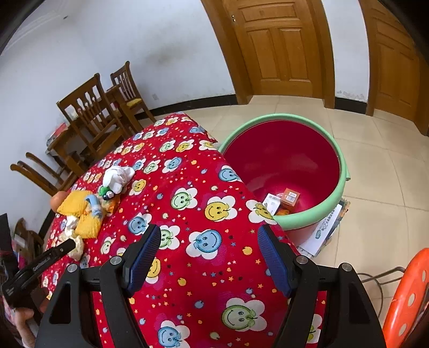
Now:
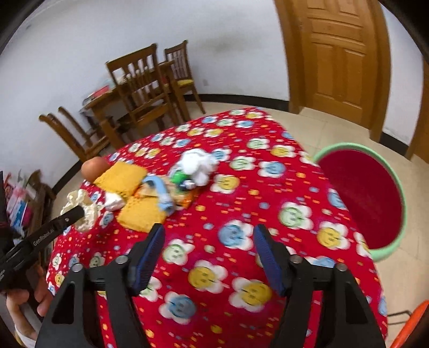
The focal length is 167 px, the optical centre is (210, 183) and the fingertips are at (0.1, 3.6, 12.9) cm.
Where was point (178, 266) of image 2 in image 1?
[106, 255]
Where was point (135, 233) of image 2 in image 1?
[86, 240]
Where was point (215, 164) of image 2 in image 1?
[133, 173]
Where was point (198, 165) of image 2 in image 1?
[111, 178]
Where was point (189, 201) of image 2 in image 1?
[113, 207]
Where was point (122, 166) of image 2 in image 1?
[75, 193]
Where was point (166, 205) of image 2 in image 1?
[95, 213]
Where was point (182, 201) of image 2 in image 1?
[109, 208]
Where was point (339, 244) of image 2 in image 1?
[228, 215]
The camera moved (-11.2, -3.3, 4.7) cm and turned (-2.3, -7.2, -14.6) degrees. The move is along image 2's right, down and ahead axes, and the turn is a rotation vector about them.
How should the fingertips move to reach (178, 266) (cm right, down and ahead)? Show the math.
In image 1: (106, 255)
Lens distortion: too large to triangulate
Depth ≈ 16.4 cm
Right of the camera ≈ -3.6 cm
Down from the camera ≈ 9.2 cm
Offset = (right, down, depth) - fingertips = (-3.6, 9.2, 16.4) - (0.1, 3.6, 12.9) = (-3.7, 5.6, 3.5) cm
Between the fingers? no
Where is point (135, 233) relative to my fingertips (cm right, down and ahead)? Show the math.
In image 1: (86, 240)
Lens distortion: too large to triangulate
Depth ≈ 21.9 cm
Right of the camera ≈ -11.0 cm
Down from the camera ≈ 7.4 cm
Offset = (right, down, depth) - fingertips = (-11.0, 7.4, 21.9) - (0.1, 3.6, 12.9) = (-11.1, 3.8, 9.0) cm
Between the fingers? no
